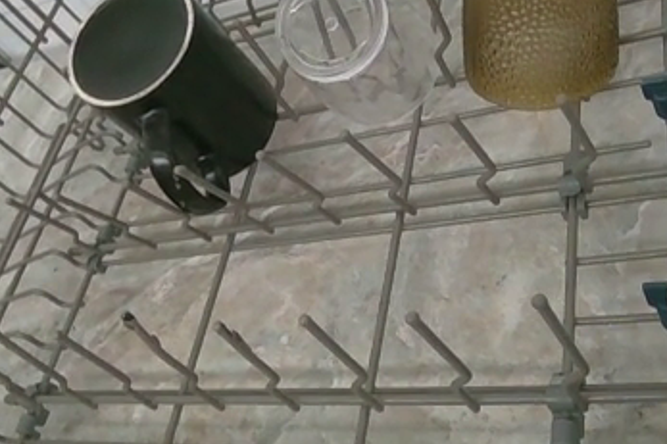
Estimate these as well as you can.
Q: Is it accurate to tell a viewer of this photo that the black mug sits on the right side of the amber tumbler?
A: no
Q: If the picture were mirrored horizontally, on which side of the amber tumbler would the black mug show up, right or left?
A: right
